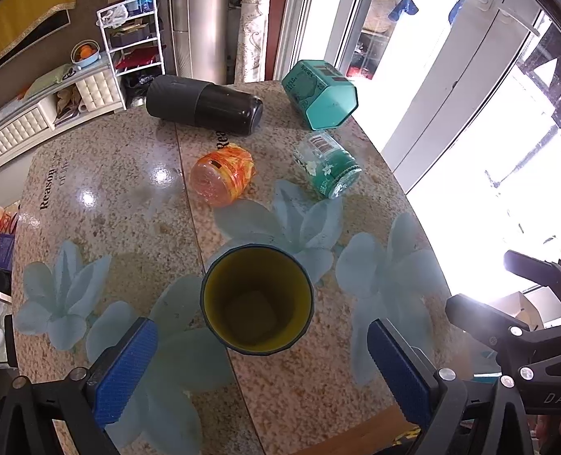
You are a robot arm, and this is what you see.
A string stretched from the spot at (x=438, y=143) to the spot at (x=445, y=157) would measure 4cm.
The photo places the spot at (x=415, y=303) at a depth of 30cm.
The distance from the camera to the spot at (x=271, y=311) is 27cm.
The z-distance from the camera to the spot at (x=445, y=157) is 58cm.
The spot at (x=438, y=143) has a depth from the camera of 58cm.
